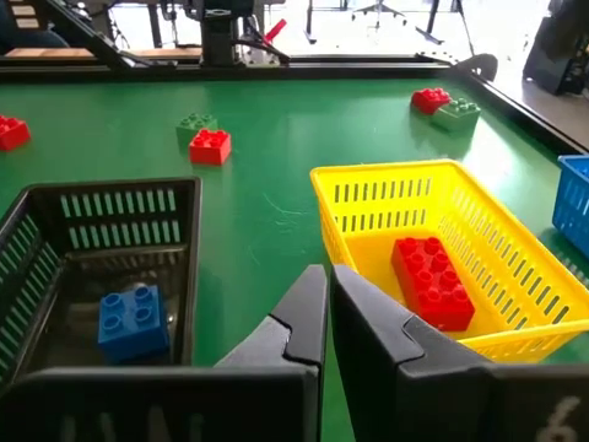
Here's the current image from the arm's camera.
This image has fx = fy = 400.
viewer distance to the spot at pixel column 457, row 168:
28 centimeters
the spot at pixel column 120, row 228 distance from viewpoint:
28 centimeters
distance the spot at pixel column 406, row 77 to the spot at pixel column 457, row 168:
38 centimeters
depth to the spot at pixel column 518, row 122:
48 centimeters
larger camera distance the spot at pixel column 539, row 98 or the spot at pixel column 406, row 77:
The spot at pixel column 539, row 98
